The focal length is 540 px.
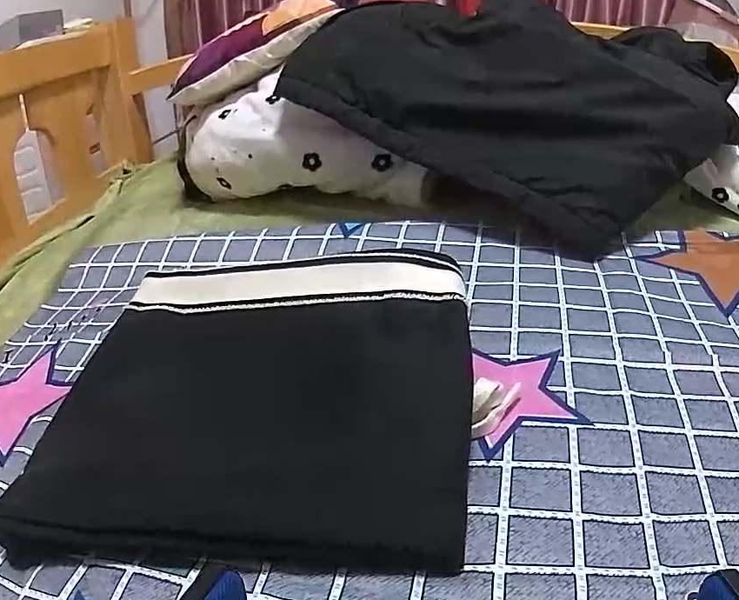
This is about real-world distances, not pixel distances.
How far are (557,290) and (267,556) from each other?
1.181ft

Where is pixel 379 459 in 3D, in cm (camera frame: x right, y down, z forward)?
(0.5, 8.9, 29.2)

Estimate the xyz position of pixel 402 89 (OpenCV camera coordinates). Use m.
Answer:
(0.030, -0.253, 0.606)

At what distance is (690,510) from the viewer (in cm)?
25.9

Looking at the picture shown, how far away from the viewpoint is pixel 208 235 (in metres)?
0.67

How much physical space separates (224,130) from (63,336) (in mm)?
379

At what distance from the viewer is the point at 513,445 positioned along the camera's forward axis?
12.96 inches

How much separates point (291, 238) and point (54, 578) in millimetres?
450

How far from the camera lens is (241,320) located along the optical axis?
42.3cm

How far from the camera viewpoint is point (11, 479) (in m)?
0.36

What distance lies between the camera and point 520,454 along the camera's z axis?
32.1 cm

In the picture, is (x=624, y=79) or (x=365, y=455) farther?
(x=624, y=79)

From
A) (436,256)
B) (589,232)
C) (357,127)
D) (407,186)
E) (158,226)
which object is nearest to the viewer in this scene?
(436,256)

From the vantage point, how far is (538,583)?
0.23 m

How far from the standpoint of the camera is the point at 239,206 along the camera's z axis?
0.84m

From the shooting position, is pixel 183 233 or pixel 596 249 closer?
pixel 596 249

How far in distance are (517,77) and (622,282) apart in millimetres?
276

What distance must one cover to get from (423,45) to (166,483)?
584 mm

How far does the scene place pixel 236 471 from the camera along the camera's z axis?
29.5 centimetres

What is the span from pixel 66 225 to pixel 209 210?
13.47 inches

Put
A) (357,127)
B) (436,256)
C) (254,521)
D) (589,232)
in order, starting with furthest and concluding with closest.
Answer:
(357,127), (589,232), (436,256), (254,521)

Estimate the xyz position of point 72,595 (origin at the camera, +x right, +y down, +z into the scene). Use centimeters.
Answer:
(-19.4, 16.3, 25.8)

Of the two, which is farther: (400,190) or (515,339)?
(400,190)
